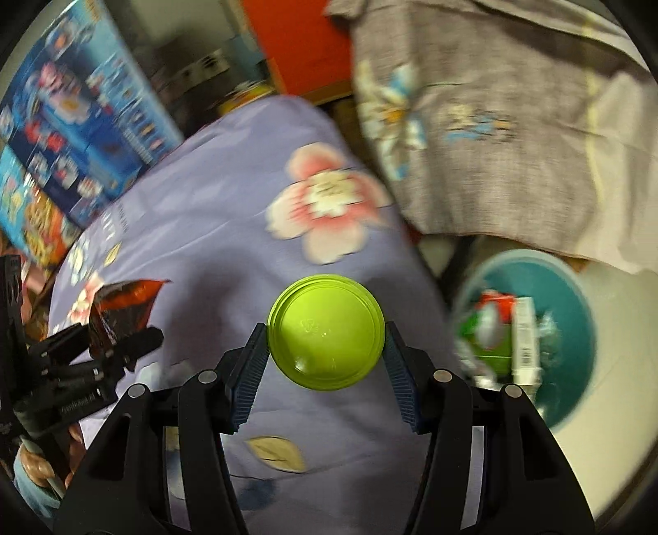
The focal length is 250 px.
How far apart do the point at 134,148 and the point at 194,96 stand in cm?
42.7

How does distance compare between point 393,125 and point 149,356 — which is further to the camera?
point 393,125

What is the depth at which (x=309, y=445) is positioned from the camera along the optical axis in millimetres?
160

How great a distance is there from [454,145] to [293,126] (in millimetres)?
251

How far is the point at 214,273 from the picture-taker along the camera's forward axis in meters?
0.274

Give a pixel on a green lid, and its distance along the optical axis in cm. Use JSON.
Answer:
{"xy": [327, 333], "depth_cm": 11.7}

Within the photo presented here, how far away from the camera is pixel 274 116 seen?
36.1cm

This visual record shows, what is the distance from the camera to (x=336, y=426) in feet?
0.531

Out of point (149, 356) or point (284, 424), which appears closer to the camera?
point (284, 424)

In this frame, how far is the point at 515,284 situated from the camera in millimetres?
288

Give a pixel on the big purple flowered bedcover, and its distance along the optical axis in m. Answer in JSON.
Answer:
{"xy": [206, 214], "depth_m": 0.335}

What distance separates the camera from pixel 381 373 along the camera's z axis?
6.86 inches

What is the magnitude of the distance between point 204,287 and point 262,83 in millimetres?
683

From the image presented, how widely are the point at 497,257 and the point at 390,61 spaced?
1.164ft

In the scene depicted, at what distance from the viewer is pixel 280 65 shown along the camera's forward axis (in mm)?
406

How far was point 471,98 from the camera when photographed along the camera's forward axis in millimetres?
327

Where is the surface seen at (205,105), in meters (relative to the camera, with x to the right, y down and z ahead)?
(-0.415, -0.548, 0.673)

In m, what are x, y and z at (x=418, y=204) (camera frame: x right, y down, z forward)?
(0.196, -0.127, 0.500)

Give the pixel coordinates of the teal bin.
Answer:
[576, 313]

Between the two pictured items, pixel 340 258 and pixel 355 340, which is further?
pixel 340 258
